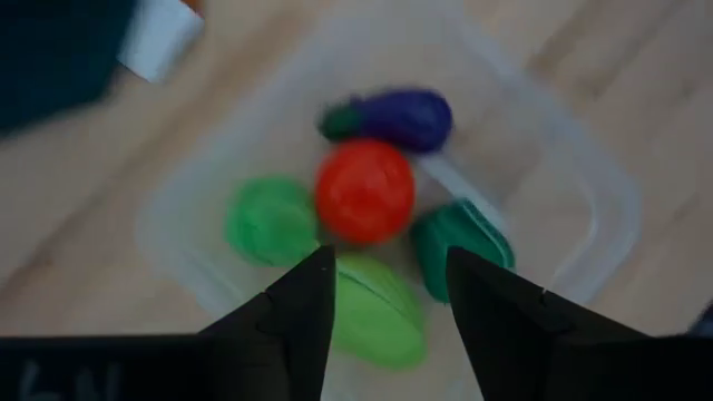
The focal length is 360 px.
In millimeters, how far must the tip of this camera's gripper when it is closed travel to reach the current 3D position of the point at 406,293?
76

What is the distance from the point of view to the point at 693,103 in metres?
0.241

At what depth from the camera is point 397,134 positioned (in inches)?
7.45

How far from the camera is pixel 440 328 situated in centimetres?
22.2

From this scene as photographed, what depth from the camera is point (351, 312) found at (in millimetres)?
170

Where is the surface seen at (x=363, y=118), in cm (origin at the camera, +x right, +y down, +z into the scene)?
(0.2, -4.5, 18.8)

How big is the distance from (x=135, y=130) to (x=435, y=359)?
226 millimetres

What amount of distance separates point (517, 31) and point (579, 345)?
0.232 meters

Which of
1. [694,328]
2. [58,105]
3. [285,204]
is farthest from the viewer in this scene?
[694,328]

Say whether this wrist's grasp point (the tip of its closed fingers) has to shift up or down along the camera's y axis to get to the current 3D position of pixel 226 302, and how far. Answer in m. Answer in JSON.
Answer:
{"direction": "down", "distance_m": 0.039}

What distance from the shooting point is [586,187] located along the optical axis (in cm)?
23.3

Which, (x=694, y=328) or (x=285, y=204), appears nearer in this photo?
(x=285, y=204)

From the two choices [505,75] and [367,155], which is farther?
[505,75]

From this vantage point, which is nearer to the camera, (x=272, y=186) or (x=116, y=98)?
(x=272, y=186)

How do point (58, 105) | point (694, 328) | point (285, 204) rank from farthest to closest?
point (694, 328), point (58, 105), point (285, 204)

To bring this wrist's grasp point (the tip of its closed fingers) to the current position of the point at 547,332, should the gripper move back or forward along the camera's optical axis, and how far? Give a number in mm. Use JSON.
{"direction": "back", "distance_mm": 50}

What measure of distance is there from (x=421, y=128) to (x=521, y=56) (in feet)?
0.329

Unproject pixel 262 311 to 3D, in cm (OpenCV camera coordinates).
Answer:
(-1.8, 2.0, 6.6)

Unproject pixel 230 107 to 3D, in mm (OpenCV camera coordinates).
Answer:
(-77, -58, 215)

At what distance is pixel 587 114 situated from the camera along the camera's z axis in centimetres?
23.4

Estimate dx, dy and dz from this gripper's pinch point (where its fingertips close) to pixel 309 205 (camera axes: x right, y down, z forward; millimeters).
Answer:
(-35, -18, 68)

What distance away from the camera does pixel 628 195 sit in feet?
0.772

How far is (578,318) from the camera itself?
63mm

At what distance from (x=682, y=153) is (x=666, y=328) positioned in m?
0.117

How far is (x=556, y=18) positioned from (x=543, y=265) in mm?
161

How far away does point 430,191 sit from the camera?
22.3 cm

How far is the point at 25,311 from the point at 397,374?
21.8 centimetres
